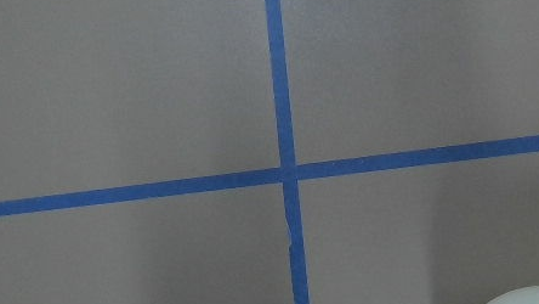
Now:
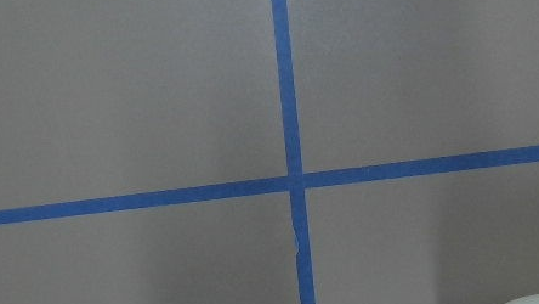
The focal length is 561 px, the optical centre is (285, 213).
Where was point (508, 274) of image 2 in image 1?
[503, 266]
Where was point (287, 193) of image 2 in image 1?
[280, 185]
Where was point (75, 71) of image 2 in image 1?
[66, 62]
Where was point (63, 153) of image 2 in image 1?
[54, 145]
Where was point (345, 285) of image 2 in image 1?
[339, 277]
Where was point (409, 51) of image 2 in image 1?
[404, 41]
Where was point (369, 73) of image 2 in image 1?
[363, 63]
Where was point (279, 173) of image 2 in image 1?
[272, 164]
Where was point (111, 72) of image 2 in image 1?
[102, 63]
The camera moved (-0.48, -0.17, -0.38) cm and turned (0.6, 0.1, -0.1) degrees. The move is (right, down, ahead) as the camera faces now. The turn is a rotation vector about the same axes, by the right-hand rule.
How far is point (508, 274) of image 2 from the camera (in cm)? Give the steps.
Same point in image 1: (503, 266)
Lens distortion: small
Corrected for the turn = (503, 266) rotated by (-0.6, -0.1, 0.1) degrees = (502, 272)
Parallax in x = 502 - 508 = -6 px, too small to triangulate
Estimated depth ≈ 34.6 cm
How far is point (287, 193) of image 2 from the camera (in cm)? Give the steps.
Same point in image 1: (280, 185)
Lens distortion: small
Corrected for the turn = (280, 185) rotated by (-0.6, -0.1, 0.1) degrees = (279, 191)
Parallax in x = 279 - 287 = -8 px, too small to triangulate
Estimated depth ≈ 36.7 cm
